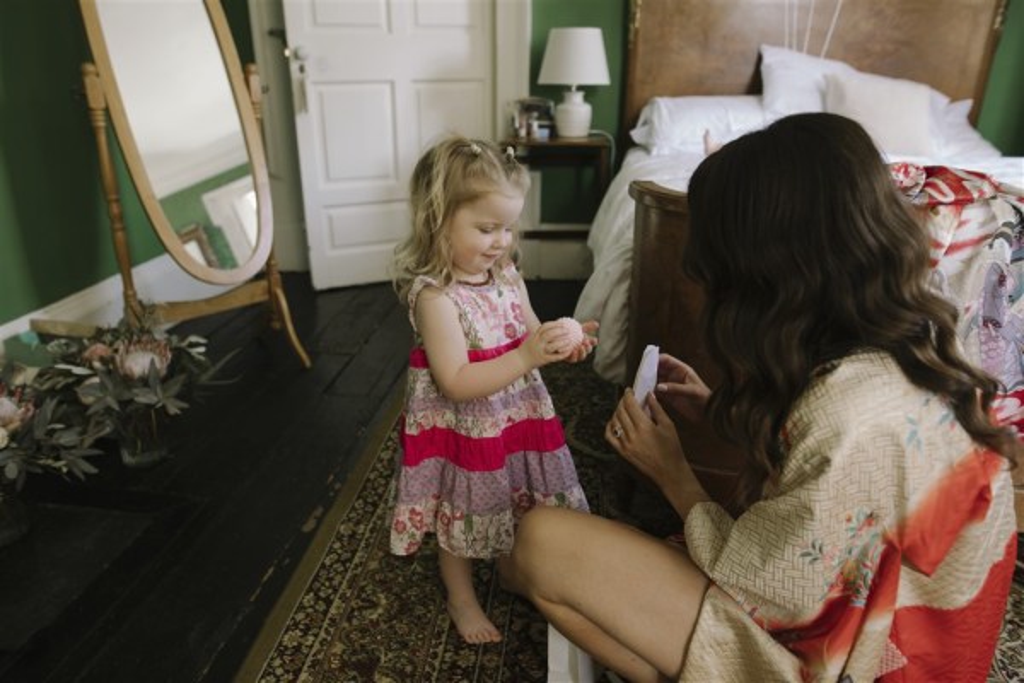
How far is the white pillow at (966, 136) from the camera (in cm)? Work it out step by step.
Endpoints: (939, 153), (1001, 153)
Physical size ≈ 28.4 cm
Apparent size = 1001 - 939 = 62 px
Focal length ≈ 700 px
Distance from the camera = focal length · physical size / apparent size = 700 · 28.4 / 62 = 320.6 cm
